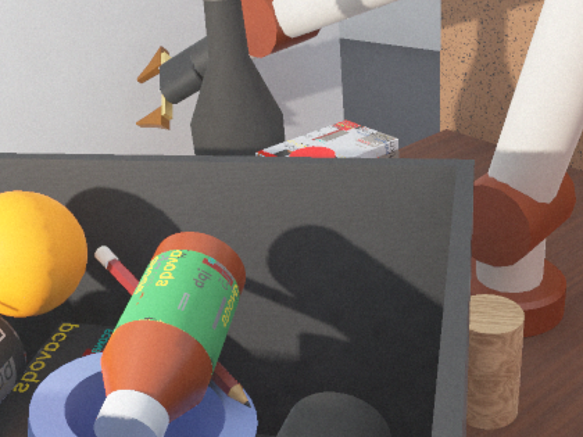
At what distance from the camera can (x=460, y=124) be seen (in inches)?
40.39

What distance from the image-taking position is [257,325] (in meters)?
0.506

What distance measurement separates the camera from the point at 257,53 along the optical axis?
0.825 m

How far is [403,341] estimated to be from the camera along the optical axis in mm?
485

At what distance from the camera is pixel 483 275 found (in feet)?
2.102

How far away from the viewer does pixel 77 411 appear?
376mm

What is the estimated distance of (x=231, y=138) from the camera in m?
0.582

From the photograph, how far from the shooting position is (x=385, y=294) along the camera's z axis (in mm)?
471

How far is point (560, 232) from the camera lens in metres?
0.779
